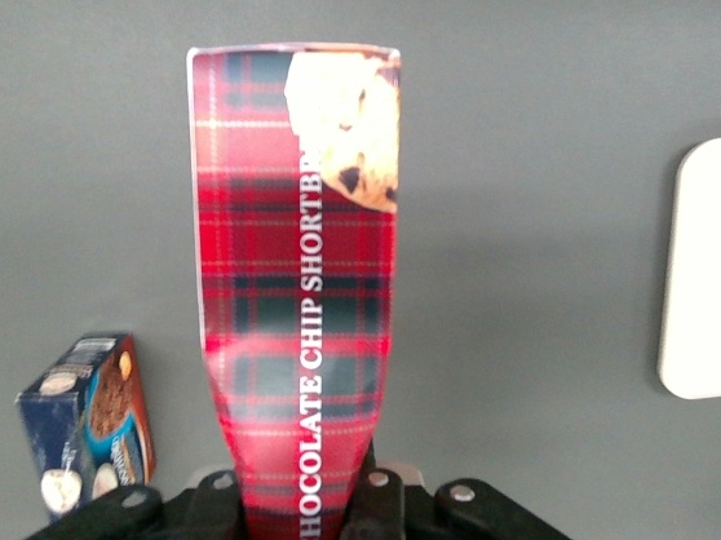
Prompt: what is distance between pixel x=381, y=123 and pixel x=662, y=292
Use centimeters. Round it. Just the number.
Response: 52

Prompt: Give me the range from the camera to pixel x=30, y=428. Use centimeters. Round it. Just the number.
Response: 36

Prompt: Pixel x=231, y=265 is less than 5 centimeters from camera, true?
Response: no

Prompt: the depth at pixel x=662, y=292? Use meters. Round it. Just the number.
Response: 0.51

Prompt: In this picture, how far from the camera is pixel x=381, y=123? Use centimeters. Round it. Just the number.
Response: 10

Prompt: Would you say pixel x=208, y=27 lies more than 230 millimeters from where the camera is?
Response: yes

